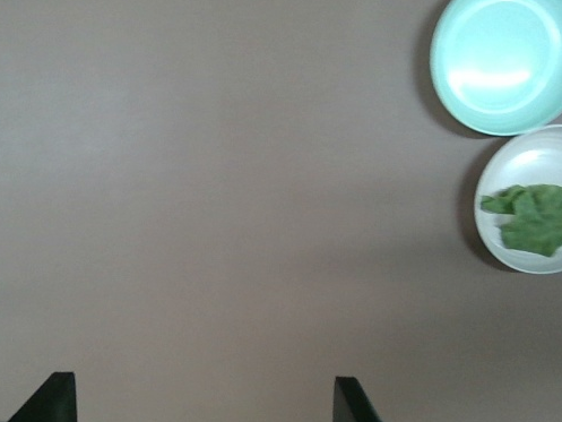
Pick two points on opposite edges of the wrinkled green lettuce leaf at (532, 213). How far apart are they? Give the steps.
Real size ≈ 9.1 cm
Edges: (532, 186), (532, 251)
Size in the image = 251 - 186 = 65 px
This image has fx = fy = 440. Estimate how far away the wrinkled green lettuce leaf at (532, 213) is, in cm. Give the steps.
Distance = focal length * real size / size in the image = 440 * 9.1 / 65 = 61.6 cm
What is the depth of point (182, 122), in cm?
57.4
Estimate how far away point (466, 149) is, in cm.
58.6
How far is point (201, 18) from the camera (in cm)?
55.2
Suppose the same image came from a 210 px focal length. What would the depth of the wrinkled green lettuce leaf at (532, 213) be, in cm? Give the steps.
Distance = focal length * real size / size in the image = 210 * 9.1 / 65 = 29.4 cm
